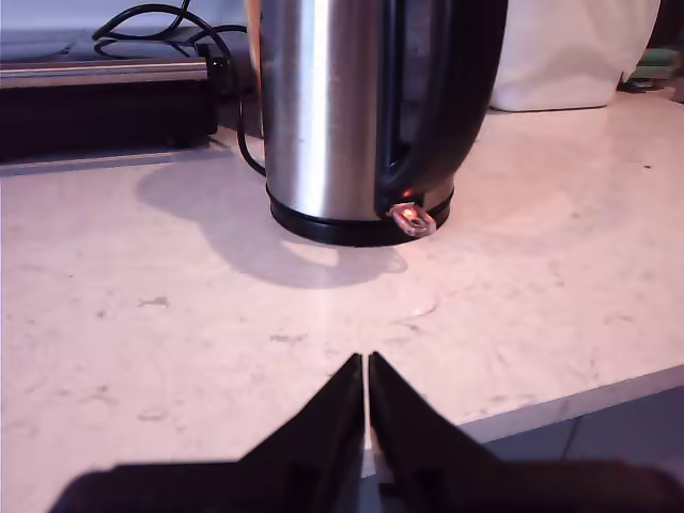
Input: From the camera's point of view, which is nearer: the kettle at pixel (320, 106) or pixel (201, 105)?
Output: kettle at pixel (320, 106)
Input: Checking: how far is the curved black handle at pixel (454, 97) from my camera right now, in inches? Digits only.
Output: 8.9
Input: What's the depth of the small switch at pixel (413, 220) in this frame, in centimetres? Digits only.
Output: 31.6
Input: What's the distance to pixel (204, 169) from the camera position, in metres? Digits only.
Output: 0.469
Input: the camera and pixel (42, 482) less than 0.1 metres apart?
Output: No
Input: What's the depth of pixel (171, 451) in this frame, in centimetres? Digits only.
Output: 19.7
